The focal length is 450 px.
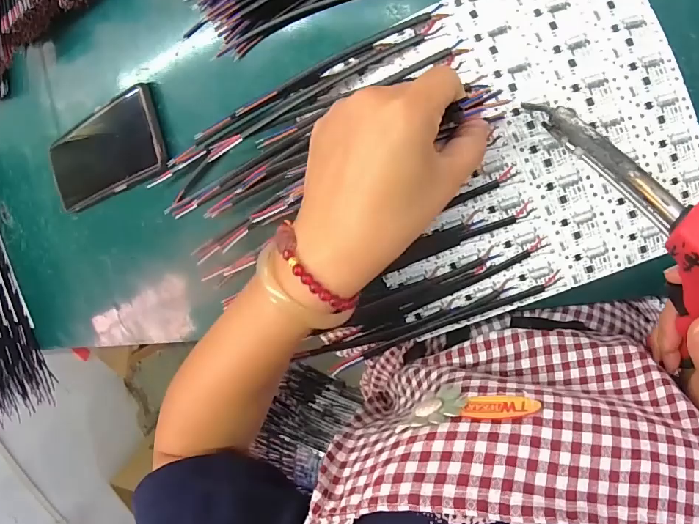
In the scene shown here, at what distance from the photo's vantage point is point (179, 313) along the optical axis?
40.2 cm

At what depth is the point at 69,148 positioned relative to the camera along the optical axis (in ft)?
4.136

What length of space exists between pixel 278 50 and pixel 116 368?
0.801m

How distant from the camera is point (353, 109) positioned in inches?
8.13

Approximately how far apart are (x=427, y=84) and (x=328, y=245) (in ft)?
0.298

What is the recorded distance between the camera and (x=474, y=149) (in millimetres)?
229

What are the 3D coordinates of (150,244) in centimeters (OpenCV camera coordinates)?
(-18.1, -1.8, 38.2)

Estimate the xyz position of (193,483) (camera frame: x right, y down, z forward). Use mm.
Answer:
(-101, 135, 245)

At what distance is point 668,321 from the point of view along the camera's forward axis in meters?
0.221

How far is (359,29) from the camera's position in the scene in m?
0.259

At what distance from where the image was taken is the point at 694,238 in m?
0.159

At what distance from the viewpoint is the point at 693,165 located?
216 millimetres

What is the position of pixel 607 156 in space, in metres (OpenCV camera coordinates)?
(0.125, -0.055, 0.192)

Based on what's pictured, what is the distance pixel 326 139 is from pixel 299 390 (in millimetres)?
1098

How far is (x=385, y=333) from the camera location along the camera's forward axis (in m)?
0.326
